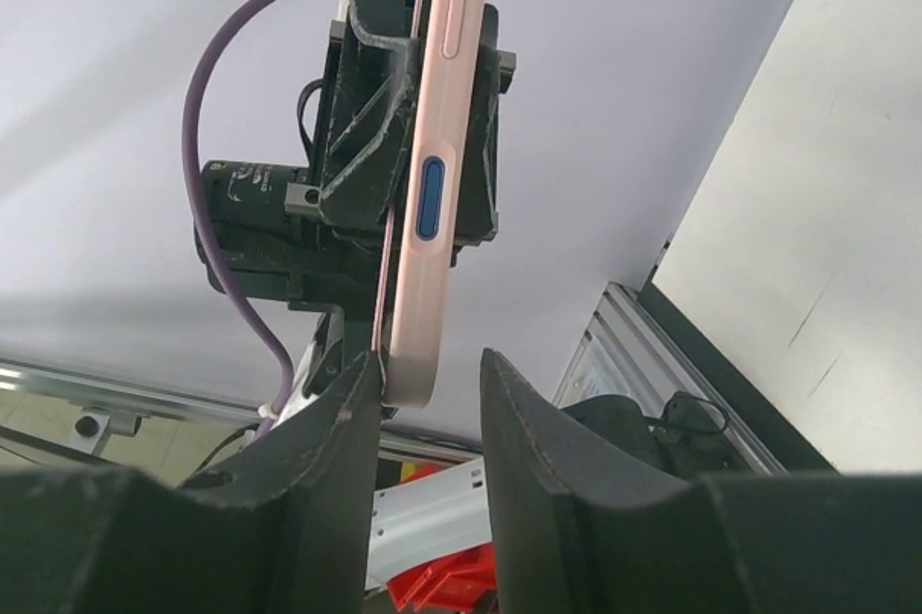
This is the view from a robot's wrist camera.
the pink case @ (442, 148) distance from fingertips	5.2 centimetres
